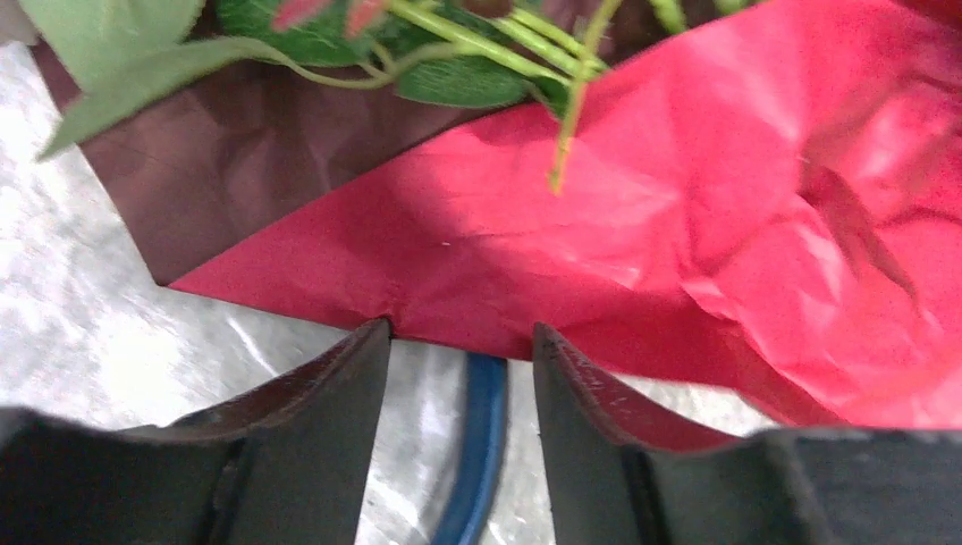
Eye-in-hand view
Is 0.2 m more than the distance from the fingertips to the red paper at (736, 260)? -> yes
